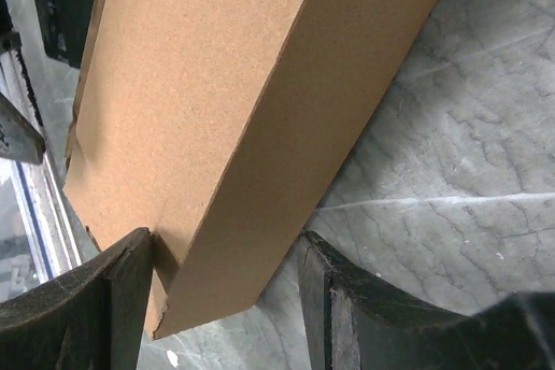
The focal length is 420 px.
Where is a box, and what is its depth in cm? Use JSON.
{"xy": [243, 59], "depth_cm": 10.8}
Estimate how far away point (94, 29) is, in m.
0.161
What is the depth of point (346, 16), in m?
0.103
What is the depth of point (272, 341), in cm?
18.6
